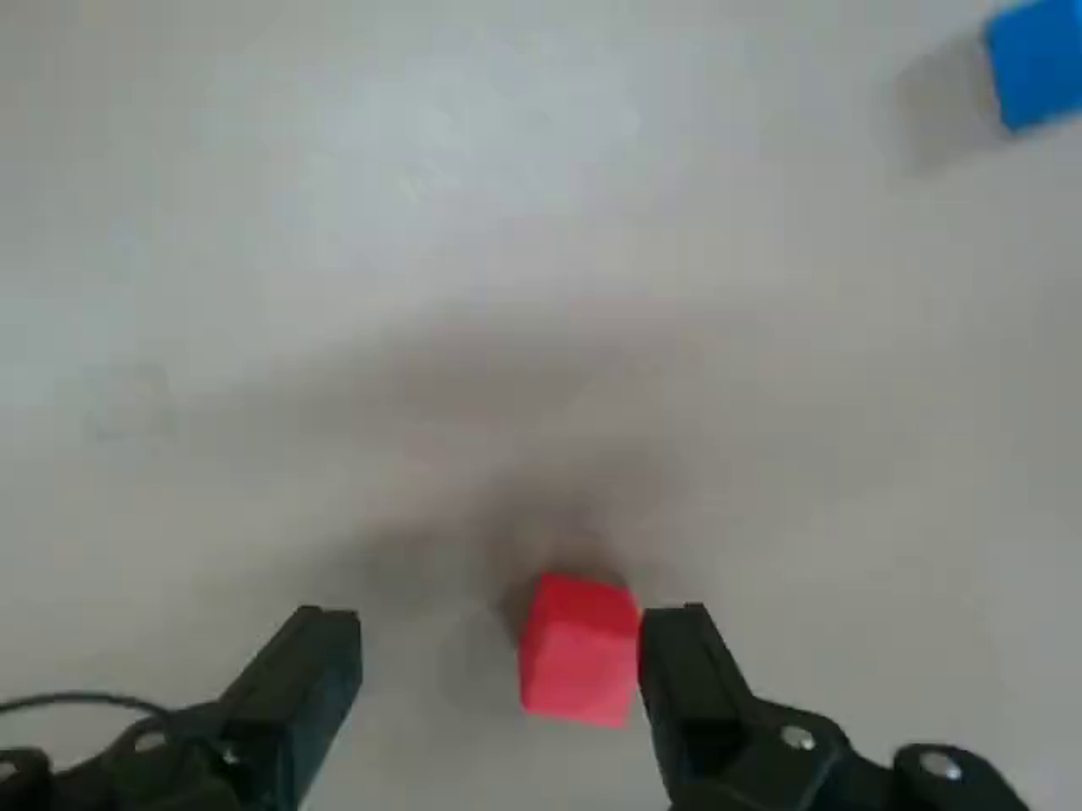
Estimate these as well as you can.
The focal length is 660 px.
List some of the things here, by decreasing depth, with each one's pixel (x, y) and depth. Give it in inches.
red cube: [580, 639], 8.3 in
blue cube: [1035, 49], 7.8 in

